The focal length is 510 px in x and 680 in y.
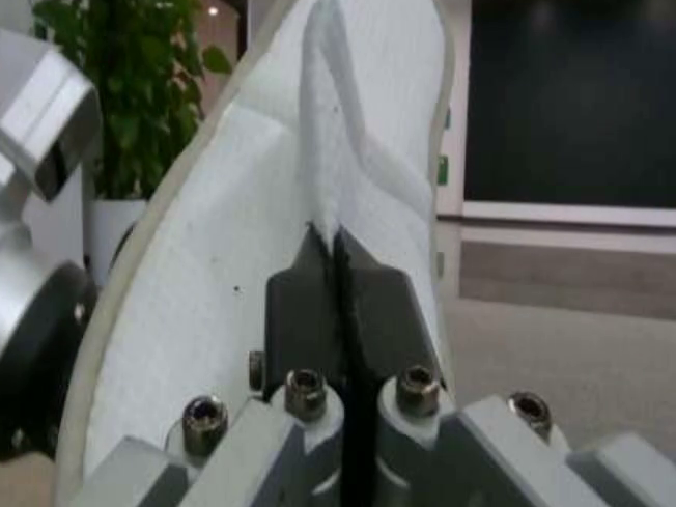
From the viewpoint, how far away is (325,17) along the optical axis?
0.576ft

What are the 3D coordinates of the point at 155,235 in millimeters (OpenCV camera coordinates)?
(-52, -4, 139)

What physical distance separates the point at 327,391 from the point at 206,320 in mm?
55

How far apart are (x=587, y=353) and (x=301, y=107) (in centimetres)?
210.5

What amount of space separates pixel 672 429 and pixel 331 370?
1.634 metres

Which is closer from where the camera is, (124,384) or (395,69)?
(124,384)

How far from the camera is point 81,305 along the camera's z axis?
0.585 feet

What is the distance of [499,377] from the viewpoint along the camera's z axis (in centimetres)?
173.7

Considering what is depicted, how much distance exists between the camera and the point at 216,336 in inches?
5.33

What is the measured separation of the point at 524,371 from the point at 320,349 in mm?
1825

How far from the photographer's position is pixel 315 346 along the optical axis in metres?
0.102

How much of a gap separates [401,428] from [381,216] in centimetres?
8.4

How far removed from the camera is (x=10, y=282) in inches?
6.41

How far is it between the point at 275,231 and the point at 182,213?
0.091 ft

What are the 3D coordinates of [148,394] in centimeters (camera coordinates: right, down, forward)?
(-4.8, 2.7, 12.4)

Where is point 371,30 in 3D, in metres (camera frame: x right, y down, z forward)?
(0.013, -0.068, 0.209)

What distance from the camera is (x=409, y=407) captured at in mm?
90

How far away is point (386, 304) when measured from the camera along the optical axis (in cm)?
11.1

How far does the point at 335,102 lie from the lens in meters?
0.164
